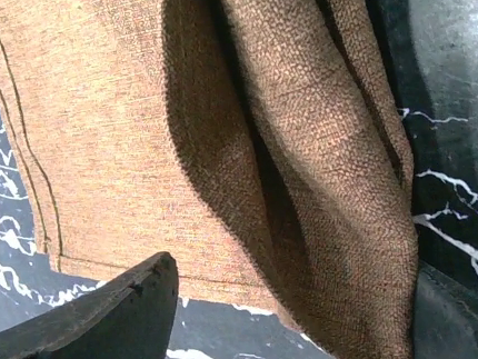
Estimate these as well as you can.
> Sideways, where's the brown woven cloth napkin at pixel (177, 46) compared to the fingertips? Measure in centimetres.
2.6 cm left
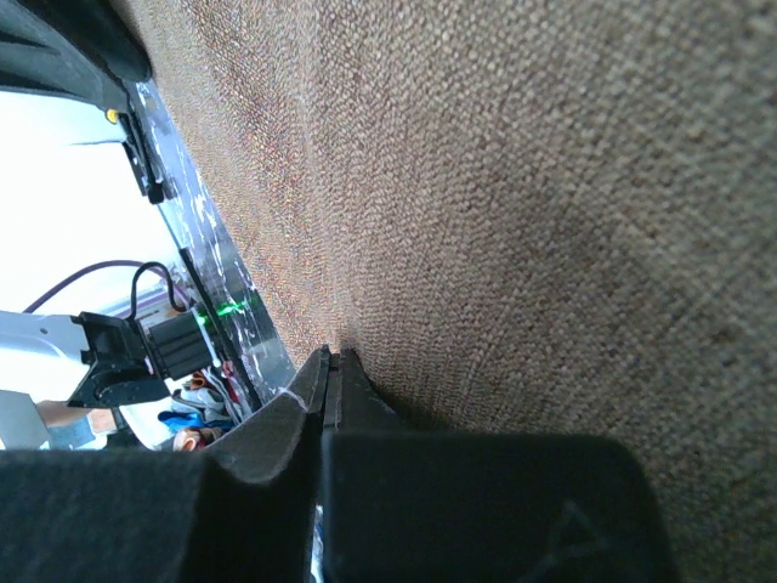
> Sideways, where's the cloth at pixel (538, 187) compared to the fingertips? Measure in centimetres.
2.7 cm right
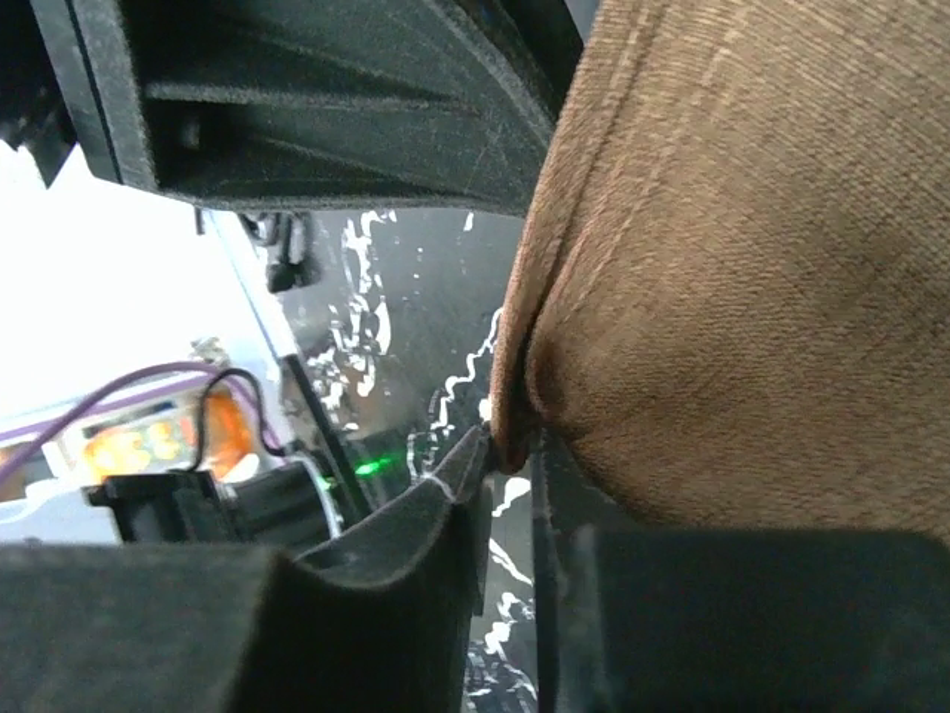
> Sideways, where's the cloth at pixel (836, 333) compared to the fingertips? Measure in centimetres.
5.5 cm right
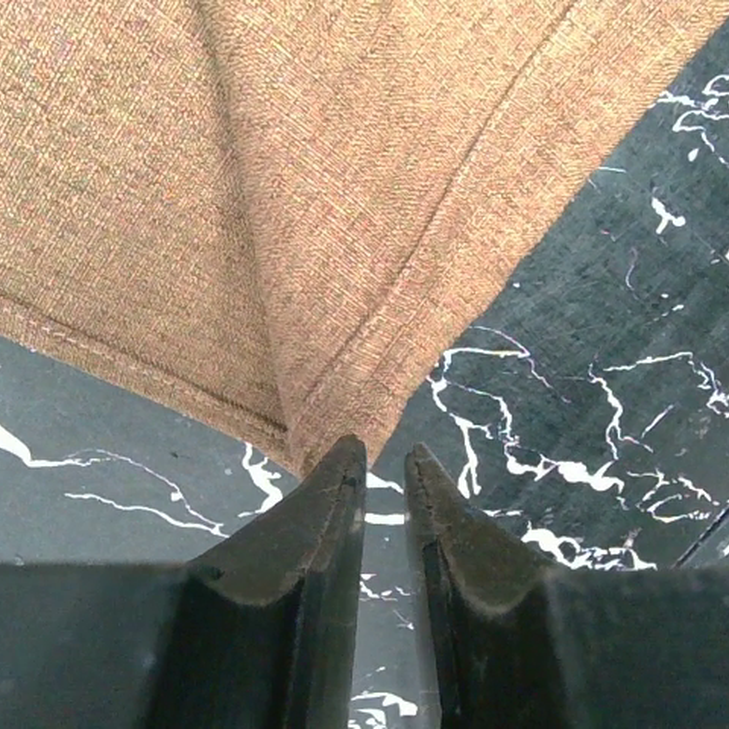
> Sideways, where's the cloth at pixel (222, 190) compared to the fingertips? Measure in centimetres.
4.1 cm left
